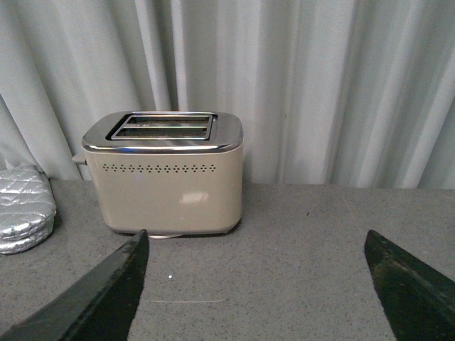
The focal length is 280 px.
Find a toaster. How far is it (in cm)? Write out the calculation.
Position in the image: (165, 168)
Edges: (91, 174), (242, 174)
Size in pixels = 242 - 91 = 151 px
Physical size ~ 23.3 cm
Depth = focal length * physical size / size in pixels = 280 * 23.3 / 151 = 43.2 cm
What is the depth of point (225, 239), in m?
0.494
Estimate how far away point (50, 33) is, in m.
0.530
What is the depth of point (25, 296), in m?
0.400
